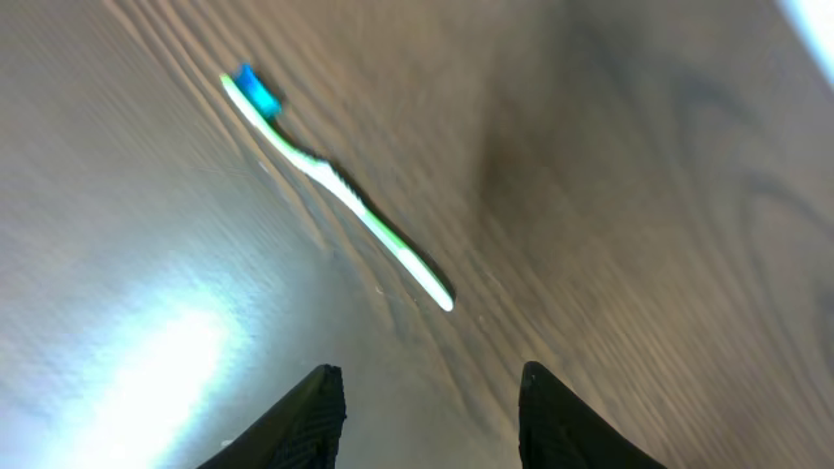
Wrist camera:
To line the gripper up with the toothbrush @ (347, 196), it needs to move 43mm to the left.
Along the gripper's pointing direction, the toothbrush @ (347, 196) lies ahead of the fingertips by 167mm.
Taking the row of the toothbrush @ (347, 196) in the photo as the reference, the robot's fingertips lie below it.
